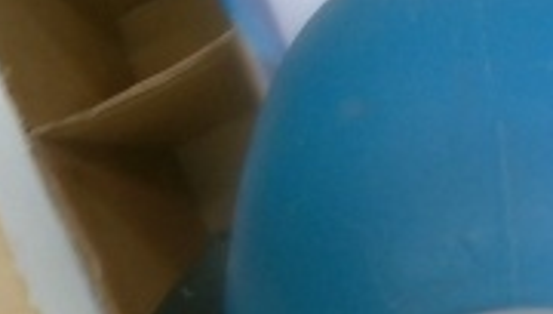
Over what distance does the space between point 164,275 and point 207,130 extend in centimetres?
11.2

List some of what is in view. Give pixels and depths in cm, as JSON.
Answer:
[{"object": "carton", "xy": [96, 136], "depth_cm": 34.2}, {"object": "bottle", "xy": [496, 210], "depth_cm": 7.3}]

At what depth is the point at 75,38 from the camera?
397mm

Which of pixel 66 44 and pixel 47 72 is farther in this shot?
pixel 66 44

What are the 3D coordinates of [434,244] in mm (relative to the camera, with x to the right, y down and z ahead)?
(18, 10, 73)

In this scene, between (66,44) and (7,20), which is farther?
(66,44)

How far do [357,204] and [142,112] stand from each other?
0.881 ft

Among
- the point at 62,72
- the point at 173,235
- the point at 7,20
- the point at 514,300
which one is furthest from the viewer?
the point at 173,235

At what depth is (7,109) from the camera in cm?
49.9

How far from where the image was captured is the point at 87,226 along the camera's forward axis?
307 millimetres

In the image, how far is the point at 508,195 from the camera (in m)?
0.073

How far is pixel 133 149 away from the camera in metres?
0.391

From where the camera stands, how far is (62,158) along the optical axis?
31.3 centimetres

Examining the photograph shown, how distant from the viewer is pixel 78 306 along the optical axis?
479 millimetres

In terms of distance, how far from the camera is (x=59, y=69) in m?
0.362

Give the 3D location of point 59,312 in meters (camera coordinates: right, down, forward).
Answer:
(-0.147, 0.108, 0.482)

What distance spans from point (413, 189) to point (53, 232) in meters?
0.444

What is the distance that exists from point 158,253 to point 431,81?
293 millimetres
